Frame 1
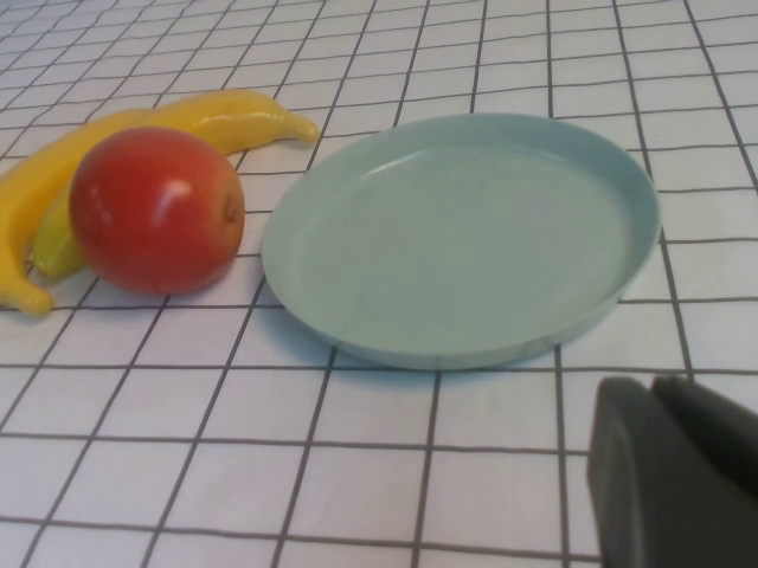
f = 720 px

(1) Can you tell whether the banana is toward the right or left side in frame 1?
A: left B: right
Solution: A
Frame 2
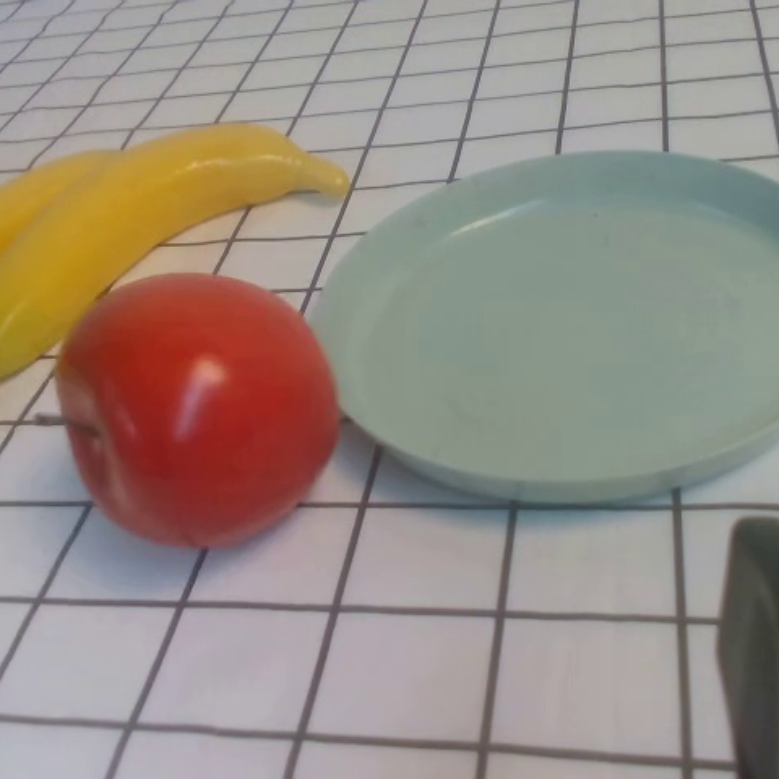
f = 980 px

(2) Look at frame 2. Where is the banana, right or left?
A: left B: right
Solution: A
